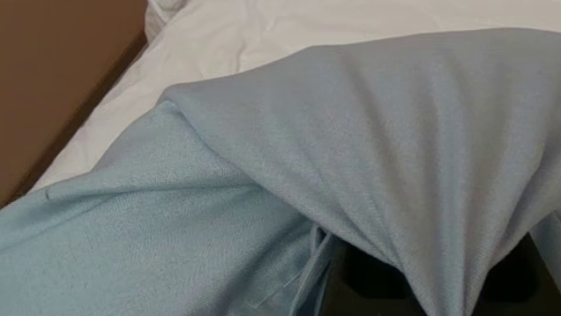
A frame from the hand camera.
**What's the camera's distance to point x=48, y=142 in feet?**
6.1 feet

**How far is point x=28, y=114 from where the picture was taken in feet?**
5.9 feet

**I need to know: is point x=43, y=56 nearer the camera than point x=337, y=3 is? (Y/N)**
N

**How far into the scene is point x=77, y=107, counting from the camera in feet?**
6.4 feet

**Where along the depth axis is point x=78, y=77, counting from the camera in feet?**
6.4 feet

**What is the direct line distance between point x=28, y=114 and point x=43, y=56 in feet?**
0.6 feet

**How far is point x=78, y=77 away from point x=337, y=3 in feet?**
4.0 feet

